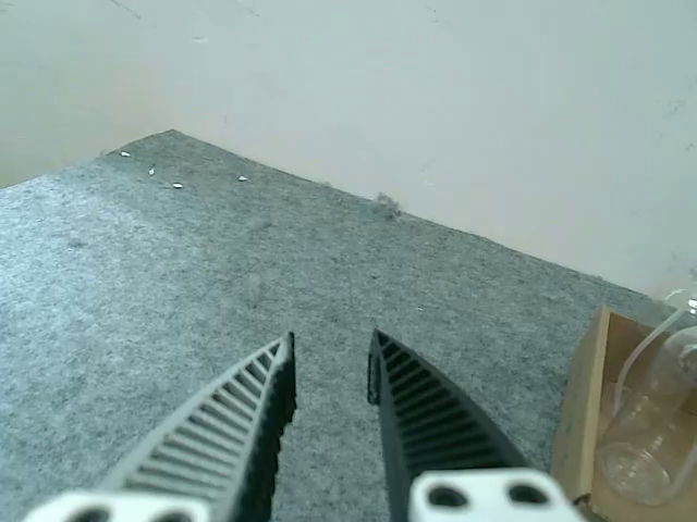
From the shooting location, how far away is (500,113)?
496 mm

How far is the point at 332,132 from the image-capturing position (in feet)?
1.913

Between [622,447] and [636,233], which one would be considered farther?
[636,233]

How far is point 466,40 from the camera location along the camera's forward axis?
1.564 ft

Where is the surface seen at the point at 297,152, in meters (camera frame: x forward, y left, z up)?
(0.615, 0.063, 0.141)

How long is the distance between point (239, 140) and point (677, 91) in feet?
1.581

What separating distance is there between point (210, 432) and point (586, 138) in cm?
48.4

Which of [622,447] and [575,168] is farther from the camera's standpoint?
[575,168]

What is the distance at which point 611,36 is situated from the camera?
0.424 meters

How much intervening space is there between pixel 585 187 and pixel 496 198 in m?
0.087

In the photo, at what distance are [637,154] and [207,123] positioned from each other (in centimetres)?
50.4

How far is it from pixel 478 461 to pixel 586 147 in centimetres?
46.9

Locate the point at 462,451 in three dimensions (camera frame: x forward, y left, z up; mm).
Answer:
(85, -20, -32)

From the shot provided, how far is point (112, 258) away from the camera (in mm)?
428

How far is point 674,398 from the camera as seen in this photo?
1.077 feet

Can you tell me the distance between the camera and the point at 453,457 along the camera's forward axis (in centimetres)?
8.5

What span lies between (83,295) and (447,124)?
1.257 feet

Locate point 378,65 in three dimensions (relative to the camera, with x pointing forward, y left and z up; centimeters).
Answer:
(52.4, -3.3, 21.3)

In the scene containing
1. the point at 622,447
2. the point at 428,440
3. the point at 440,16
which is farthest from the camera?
the point at 440,16

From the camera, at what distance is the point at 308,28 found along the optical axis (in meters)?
0.537

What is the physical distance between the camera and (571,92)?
0.460 meters

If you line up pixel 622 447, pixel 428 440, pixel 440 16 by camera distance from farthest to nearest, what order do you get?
pixel 440 16, pixel 622 447, pixel 428 440

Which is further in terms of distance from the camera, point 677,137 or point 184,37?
point 184,37
